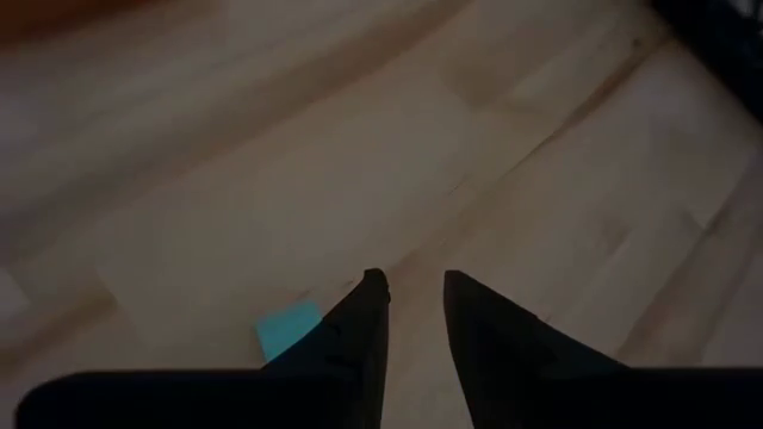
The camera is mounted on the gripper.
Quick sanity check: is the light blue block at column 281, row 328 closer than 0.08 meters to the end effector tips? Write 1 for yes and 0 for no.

0

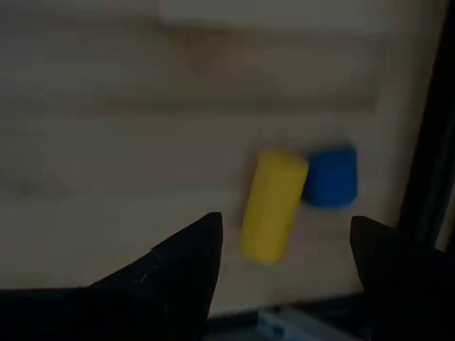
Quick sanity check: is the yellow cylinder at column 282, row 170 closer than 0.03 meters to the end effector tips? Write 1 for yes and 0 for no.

0

